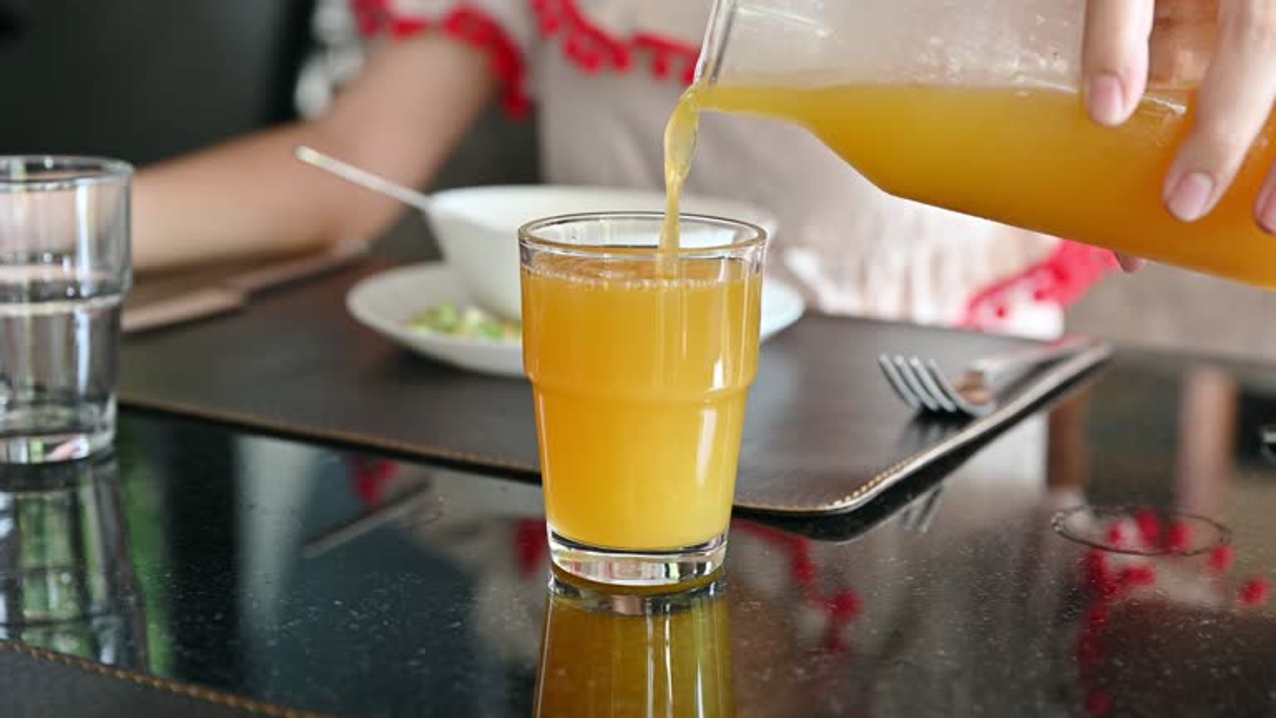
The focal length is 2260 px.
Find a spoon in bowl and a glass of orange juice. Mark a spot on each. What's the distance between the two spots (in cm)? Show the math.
Spoon in bowl: pixel (364, 178), depth ≈ 107.3 cm
Glass of orange juice: pixel (638, 386), depth ≈ 75.4 cm
Offset in the image plane ≈ 16.1 cm
Depth offset = 107.3 − 75.4 = 31.9 cm
Distance = √(offset in the image plane² + depth offset²) = √(16.1² + 31.9²) = 35.7 cm
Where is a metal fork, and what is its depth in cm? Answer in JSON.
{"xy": [972, 379], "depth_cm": 97.1}
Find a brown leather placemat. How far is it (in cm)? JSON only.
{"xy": [492, 416], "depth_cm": 92.8}
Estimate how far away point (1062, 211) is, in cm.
79.1
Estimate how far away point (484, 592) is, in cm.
76.1
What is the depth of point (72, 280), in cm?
89.0
